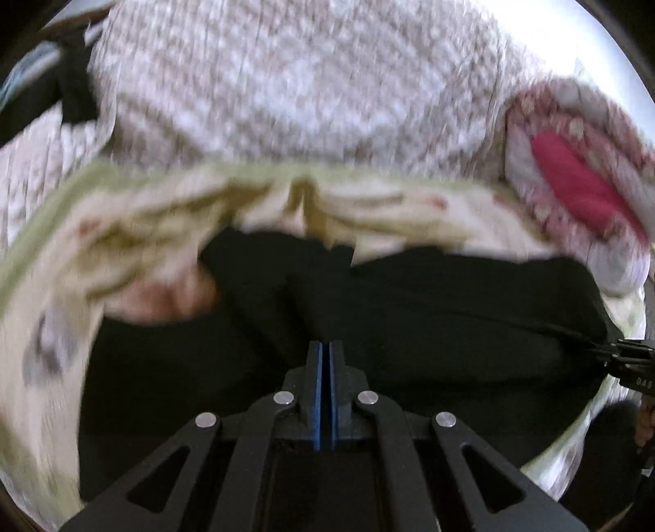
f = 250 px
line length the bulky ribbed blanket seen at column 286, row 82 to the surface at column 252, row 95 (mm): 60
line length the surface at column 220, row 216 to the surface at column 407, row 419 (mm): 277
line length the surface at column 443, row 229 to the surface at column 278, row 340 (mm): 246
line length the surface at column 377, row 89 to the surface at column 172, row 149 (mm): 364
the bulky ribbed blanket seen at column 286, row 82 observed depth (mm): 311
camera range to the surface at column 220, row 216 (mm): 270
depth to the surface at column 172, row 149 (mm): 326
